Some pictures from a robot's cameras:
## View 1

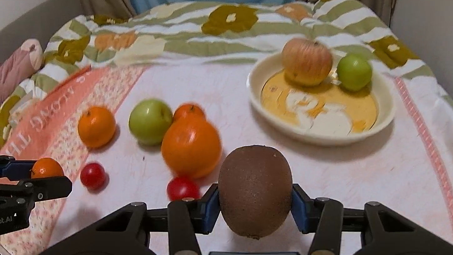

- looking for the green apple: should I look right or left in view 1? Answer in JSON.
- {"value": "left"}
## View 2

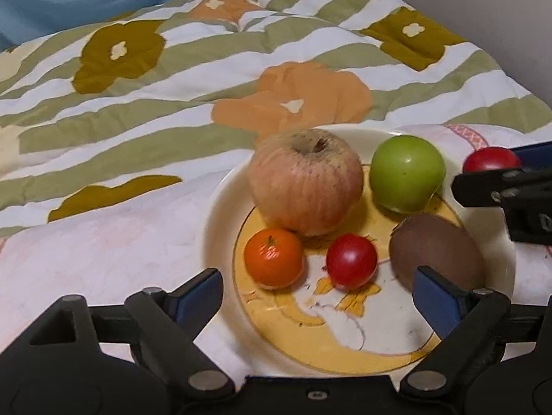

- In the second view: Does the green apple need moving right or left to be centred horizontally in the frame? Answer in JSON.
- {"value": "left"}
